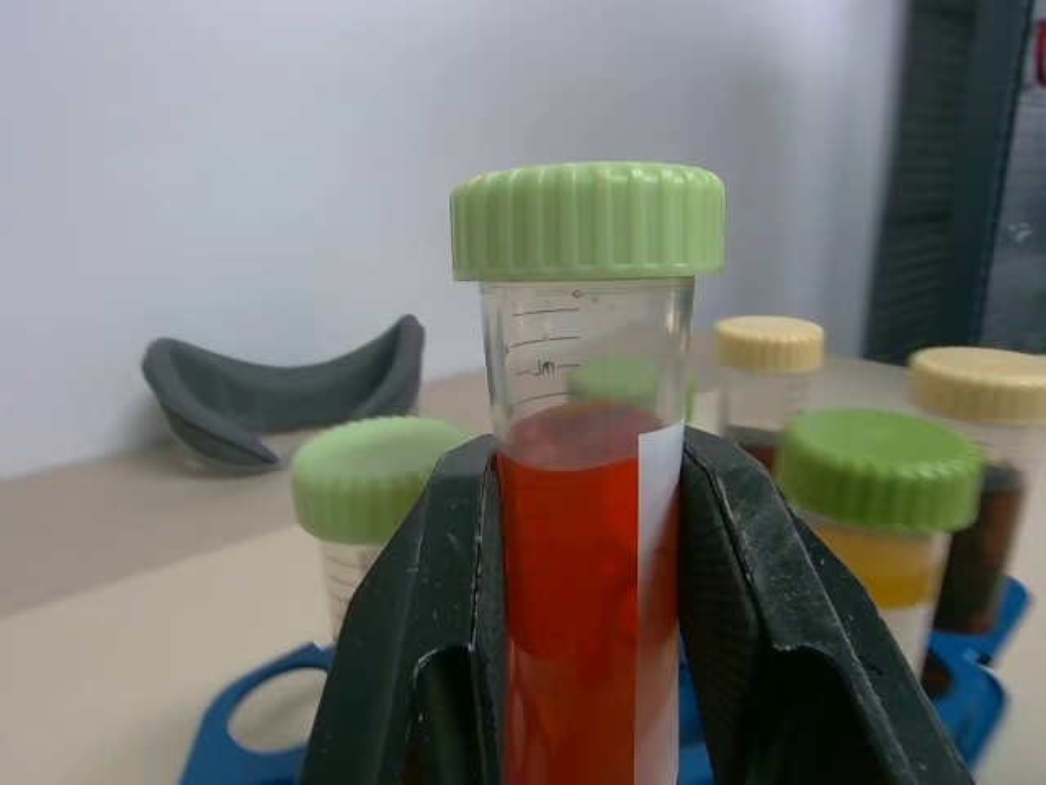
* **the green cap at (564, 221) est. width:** 0.5 in
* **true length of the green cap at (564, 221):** 1.2 in
